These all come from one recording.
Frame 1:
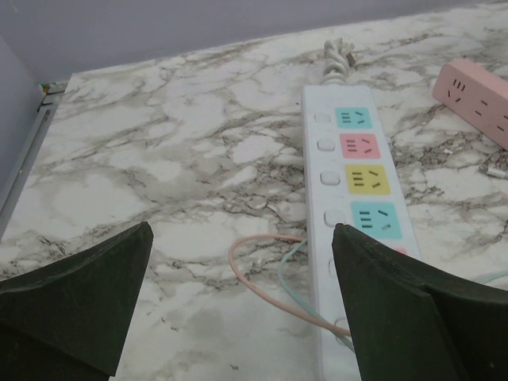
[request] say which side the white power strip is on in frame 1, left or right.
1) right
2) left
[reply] 1)
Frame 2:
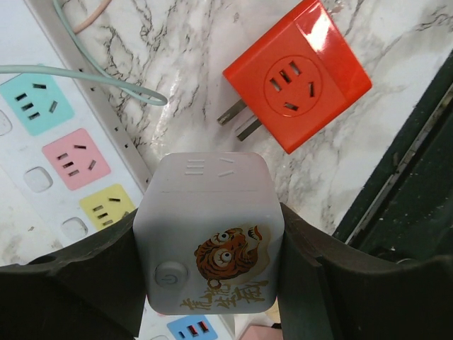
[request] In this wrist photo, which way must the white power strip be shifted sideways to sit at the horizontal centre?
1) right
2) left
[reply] 1)
